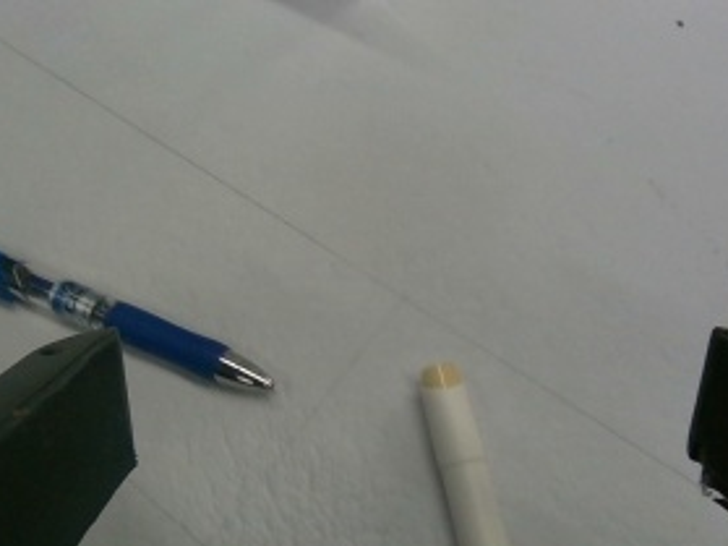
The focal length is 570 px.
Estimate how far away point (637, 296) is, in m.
0.18
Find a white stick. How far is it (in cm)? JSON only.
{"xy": [455, 437], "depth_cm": 15.8}
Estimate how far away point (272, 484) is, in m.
0.16
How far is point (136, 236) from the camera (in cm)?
19.5
